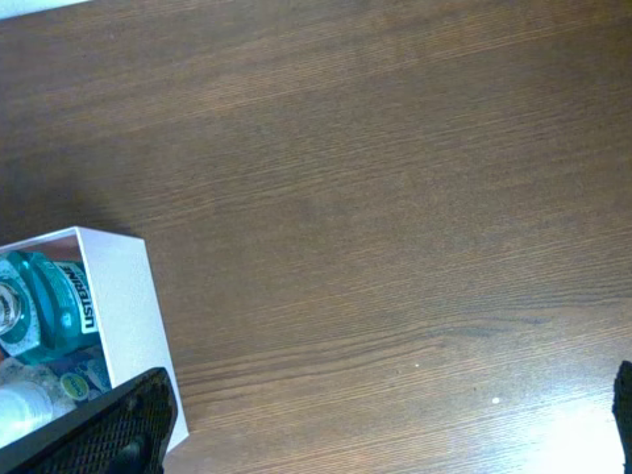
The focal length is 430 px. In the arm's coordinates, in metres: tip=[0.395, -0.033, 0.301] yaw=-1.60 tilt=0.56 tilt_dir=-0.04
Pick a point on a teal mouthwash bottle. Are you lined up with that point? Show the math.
Teal mouthwash bottle: at (28, 307)
Spot straight below the gripper: (377, 316)
Error right in the picture: about -0.229 m
Error up in the picture: about 0.009 m
Picture right, in the arm's axes = (cos(yaw), sin(yaw)) = (cos(-1.60), sin(-1.60)) = (-0.029, -1.000)
Picture up, in the arm's axes = (-sin(yaw), cos(yaw)) = (1.000, -0.029)
Move = error right * picture right + error up * picture up = -0.229 * (-0.029, -1.000) + 0.009 * (1.000, -0.029) = (0.016, 0.229) m
New position = tip + move = (0.395, -0.033) + (0.016, 0.229) = (0.411, 0.196) m
Length of the move = sqrt(0.016^2 + 0.229^2) = 0.230 m
Lined up (within 0.02 m)? 0.230 >= 0.02, so no
